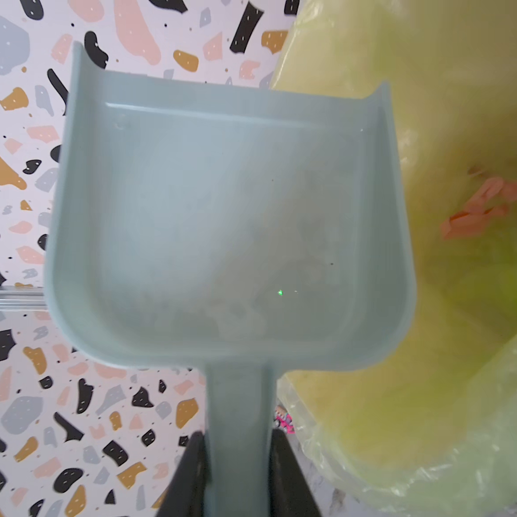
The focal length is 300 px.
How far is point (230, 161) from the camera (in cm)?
12.8
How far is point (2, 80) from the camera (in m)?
0.361
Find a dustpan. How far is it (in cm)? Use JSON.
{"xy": [229, 221], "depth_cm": 12.4}
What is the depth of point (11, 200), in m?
0.469
